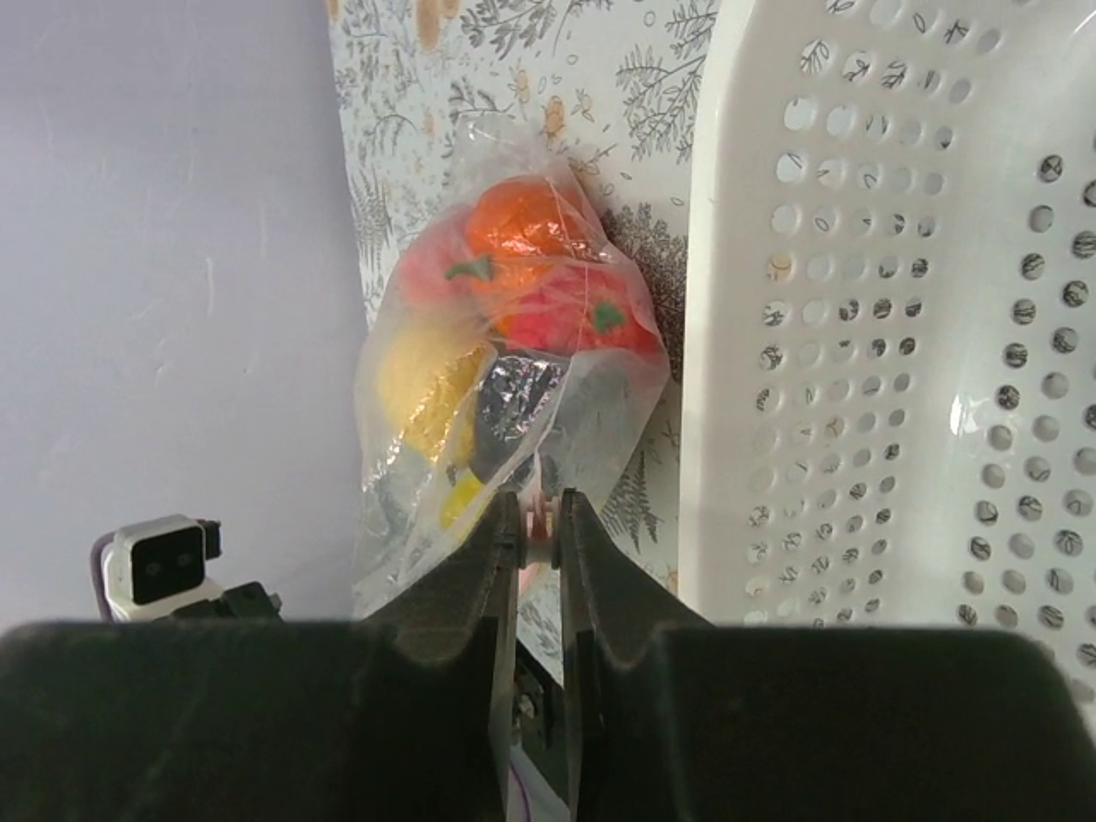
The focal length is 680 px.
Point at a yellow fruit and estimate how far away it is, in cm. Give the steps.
Position in the image: (428, 372)
Endpoints: (418, 450), (440, 317)
Size in pixels = √((440 − 418)² + (450 − 317)²) = 135 px
True size ≈ 6.8 cm
Depth = focal length × true size / size in pixels = 680 × 6.8 / 135 = 34.3 cm
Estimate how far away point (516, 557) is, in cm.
10.4
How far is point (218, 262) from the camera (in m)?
0.677
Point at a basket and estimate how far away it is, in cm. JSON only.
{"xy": [887, 444], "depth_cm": 20.1}
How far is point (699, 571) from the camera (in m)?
0.187
